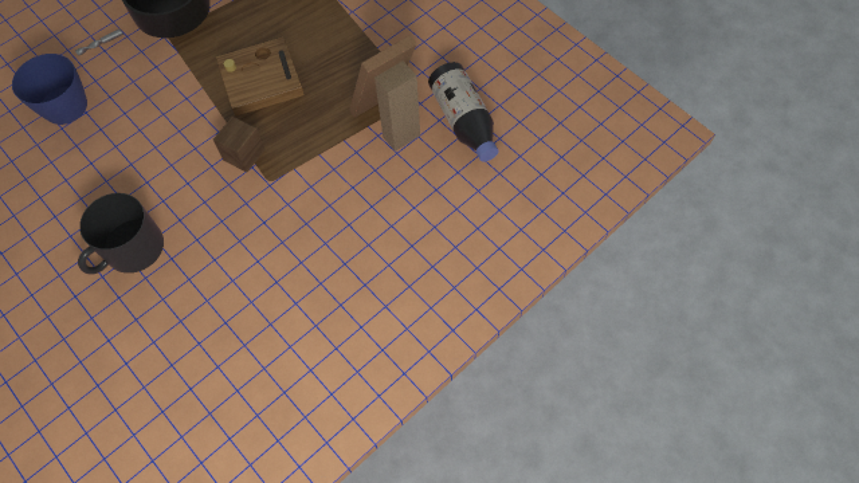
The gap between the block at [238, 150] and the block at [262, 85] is 4 centimetres.
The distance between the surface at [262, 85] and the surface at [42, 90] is 35 centimetres.
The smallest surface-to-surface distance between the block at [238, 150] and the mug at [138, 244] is 14 centimetres.
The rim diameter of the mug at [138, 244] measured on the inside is 8 centimetres.
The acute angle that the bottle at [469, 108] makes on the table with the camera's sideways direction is 67°.
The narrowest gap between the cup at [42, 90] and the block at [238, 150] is 24 centimetres.
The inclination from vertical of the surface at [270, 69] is 90°.
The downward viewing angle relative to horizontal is 64°.
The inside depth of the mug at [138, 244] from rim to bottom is 7 centimetres.
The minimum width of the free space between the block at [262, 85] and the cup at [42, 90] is 20 centimetres.
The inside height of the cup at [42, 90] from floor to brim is 6 centimetres.
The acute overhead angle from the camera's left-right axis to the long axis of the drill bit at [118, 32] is 34°.
